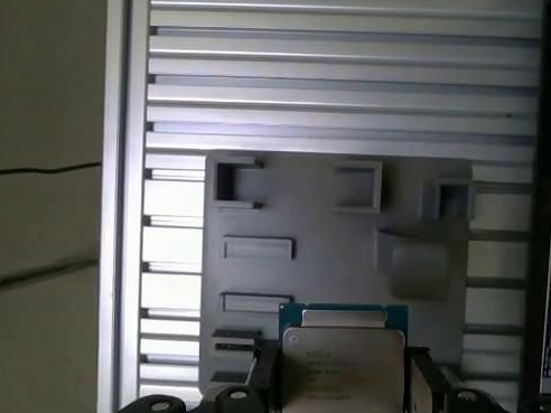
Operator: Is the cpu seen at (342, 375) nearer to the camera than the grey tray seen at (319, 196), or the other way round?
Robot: the cpu
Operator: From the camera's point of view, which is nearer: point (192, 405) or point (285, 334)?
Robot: point (285, 334)
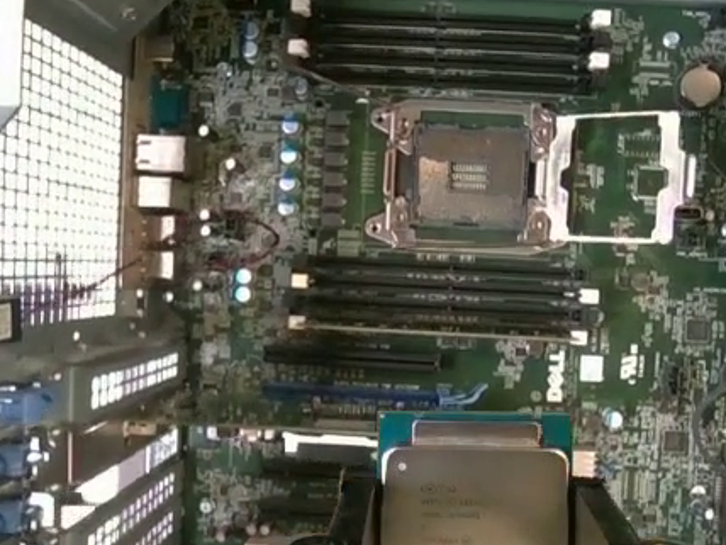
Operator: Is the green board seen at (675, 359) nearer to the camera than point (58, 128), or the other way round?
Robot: point (58, 128)
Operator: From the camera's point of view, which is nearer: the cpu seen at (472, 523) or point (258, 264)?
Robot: the cpu seen at (472, 523)
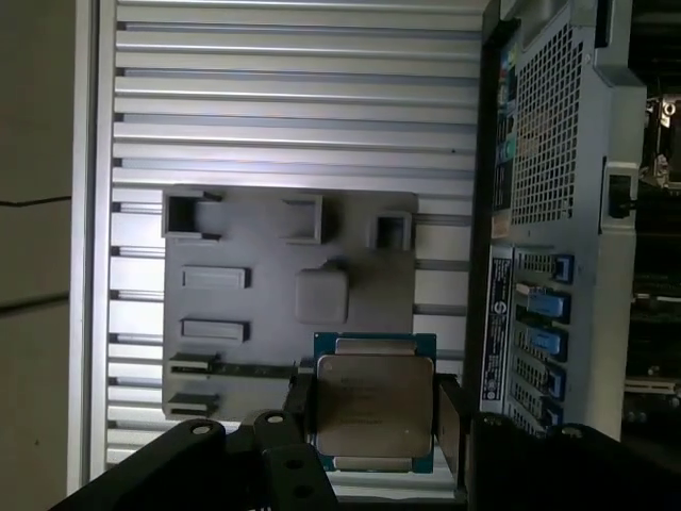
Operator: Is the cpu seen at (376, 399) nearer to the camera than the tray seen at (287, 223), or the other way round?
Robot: the cpu
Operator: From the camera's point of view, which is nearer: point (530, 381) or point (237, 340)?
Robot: point (530, 381)
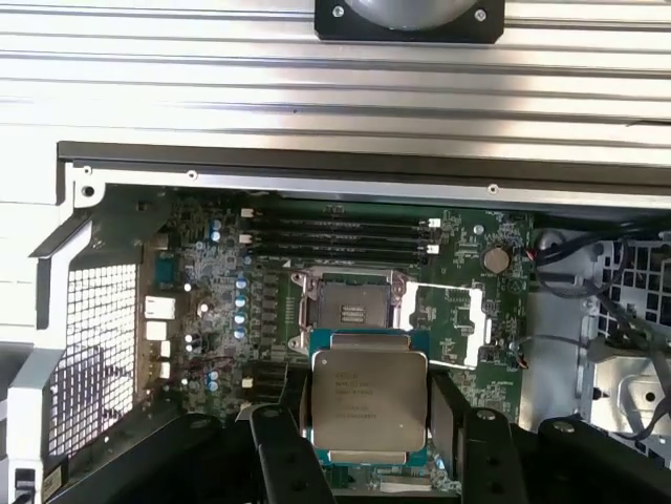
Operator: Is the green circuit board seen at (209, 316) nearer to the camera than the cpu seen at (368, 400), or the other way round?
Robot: the cpu
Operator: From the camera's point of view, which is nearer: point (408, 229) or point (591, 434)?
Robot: point (591, 434)
